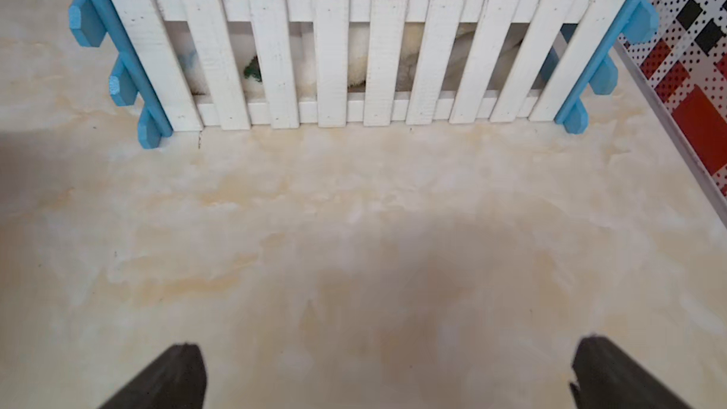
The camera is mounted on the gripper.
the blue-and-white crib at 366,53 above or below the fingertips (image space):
above
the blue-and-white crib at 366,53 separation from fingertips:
0.189 metres
